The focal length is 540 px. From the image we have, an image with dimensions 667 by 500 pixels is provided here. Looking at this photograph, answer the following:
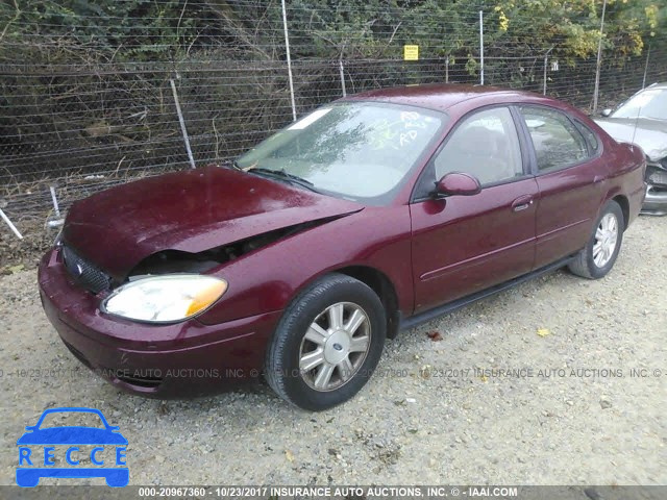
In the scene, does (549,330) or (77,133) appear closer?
(549,330)

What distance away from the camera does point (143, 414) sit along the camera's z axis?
2781 millimetres

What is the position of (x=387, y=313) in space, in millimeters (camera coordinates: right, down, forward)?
(308, 362, 3076)

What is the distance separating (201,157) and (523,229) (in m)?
5.35

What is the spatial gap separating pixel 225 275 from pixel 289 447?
903mm

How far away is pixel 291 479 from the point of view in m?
2.40

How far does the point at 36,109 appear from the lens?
21.6 feet

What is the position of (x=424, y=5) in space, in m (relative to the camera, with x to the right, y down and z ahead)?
(1.71, -4.58, 10.05)

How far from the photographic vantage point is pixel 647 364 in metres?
3.32

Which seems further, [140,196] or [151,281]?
[140,196]

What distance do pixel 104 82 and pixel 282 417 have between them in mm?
5726

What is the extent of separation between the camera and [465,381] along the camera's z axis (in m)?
3.13

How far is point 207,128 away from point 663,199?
231 inches

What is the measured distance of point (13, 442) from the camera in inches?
102

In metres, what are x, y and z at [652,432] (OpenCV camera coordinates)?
(1.63, 0.93, 2.73)

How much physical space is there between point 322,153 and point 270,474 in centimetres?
189

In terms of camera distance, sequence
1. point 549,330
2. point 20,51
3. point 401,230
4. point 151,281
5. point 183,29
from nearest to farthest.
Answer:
point 151,281
point 401,230
point 549,330
point 20,51
point 183,29

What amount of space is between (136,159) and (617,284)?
6000 mm

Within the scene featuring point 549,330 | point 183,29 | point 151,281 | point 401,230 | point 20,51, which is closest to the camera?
point 151,281

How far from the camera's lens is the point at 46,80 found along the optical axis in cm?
662

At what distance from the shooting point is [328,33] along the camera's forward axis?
869 cm

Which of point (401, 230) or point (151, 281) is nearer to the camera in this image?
point (151, 281)

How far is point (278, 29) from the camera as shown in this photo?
333 inches
